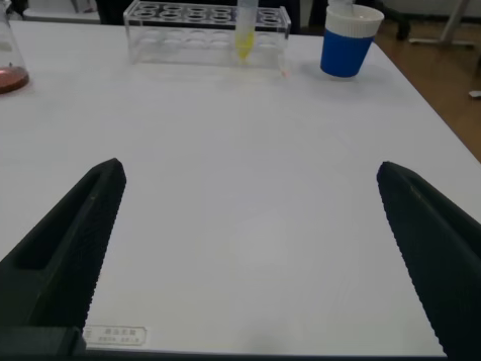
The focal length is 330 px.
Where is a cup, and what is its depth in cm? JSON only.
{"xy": [352, 25], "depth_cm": 43.7}
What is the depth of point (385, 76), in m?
0.51
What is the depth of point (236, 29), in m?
0.49
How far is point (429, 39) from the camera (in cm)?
269.9
